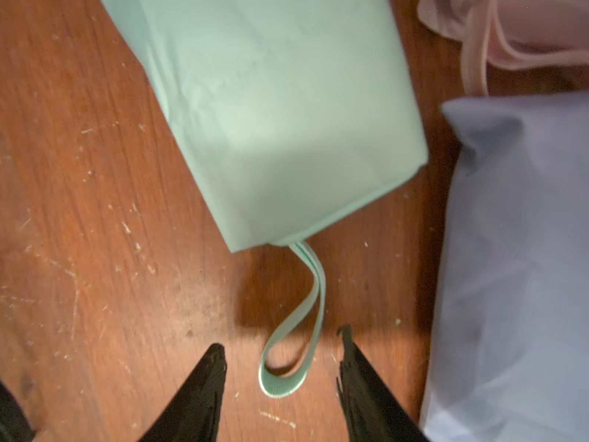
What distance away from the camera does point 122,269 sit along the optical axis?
0.103 meters

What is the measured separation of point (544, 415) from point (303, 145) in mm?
104

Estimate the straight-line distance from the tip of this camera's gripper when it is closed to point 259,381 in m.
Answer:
0.025

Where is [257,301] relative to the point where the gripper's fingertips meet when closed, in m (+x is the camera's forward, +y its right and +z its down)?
(0.011, -0.014, -0.017)

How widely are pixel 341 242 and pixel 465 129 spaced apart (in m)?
0.054

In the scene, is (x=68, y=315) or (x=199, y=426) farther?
(x=68, y=315)

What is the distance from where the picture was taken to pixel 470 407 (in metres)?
0.085

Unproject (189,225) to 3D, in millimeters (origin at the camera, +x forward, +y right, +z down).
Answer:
(99, -43, 2)

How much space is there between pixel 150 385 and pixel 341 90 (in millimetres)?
140

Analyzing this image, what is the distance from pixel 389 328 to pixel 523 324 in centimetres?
4.8

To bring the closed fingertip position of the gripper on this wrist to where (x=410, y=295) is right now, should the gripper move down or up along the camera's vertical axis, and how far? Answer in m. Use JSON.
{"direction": "up", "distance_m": 0.020}

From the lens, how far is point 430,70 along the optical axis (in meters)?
0.088

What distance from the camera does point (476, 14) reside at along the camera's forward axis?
7.2 cm

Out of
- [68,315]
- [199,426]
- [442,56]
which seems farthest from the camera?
[68,315]

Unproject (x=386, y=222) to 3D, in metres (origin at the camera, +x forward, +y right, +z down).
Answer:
(0.101, 0.037, 0.000)

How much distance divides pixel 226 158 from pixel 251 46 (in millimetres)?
26

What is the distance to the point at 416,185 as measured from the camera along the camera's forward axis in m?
0.098

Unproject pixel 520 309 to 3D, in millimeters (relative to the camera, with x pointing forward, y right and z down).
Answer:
(71, 63, 23)

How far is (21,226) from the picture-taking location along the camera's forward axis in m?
0.098

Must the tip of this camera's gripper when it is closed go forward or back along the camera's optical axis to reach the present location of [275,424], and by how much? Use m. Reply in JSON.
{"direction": "forward", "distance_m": 0.025}

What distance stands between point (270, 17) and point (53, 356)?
0.157m

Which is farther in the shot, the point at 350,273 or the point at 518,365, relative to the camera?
the point at 350,273

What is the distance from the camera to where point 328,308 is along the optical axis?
10.8 cm

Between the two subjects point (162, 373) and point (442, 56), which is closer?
point (442, 56)

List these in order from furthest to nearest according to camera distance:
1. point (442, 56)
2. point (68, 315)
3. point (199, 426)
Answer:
point (68, 315), point (442, 56), point (199, 426)

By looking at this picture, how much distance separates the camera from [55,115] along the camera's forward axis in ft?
0.295

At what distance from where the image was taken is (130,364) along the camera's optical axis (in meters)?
0.113
